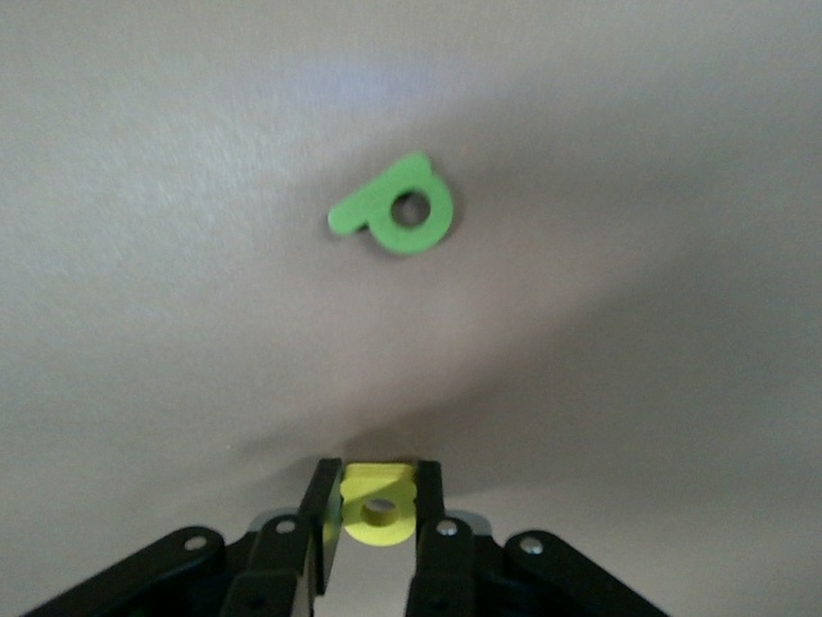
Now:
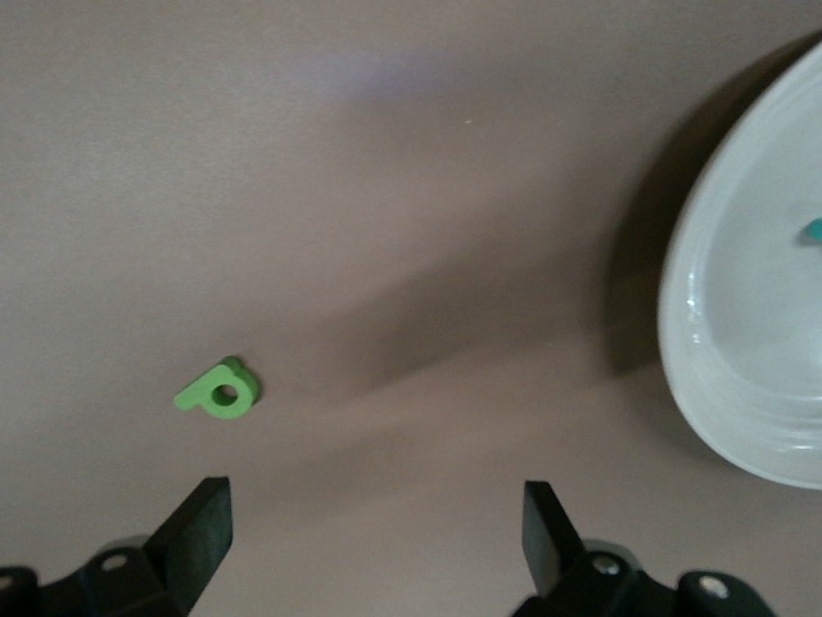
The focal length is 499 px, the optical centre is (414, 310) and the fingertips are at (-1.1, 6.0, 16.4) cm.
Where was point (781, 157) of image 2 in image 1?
out of view
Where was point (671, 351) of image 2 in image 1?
out of view
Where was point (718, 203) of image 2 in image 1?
out of view
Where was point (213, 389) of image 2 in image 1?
[394, 196]
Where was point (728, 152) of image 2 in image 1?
out of view
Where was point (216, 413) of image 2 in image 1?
[392, 243]
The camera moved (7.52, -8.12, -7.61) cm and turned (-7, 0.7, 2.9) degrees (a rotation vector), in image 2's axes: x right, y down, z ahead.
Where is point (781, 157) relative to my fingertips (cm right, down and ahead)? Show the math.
In image 1: out of view, so can't triangulate
Depth ≈ 18.0 cm
Right of the camera ≈ 13.4 cm
Down from the camera ≈ -5.6 cm
Offset = (right, down, depth) − fingertips = (13.4, -5.6, 18.0) − (-1.1, 6.0, 16.4) = (14.5, -11.6, 1.6) cm
Between the fingers? no
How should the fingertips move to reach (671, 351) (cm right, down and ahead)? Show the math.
In image 1: out of view, so can't triangulate
Depth ≈ 19.0 cm
Right of the camera = (x − centre x) × depth ÷ focal length = (671 − 414) × 19.0 ÷ 499 = 9.8 cm
Down from the camera = (y − centre y) × depth ÷ focal length = (351 − 310) × 19.0 ÷ 499 = 1.6 cm
Offset = (right, down, depth) − fingertips = (9.8, 1.6, 19.0) − (-1.1, 6.0, 16.4) = (10.9, -4.4, 2.6) cm
Between the fingers? no
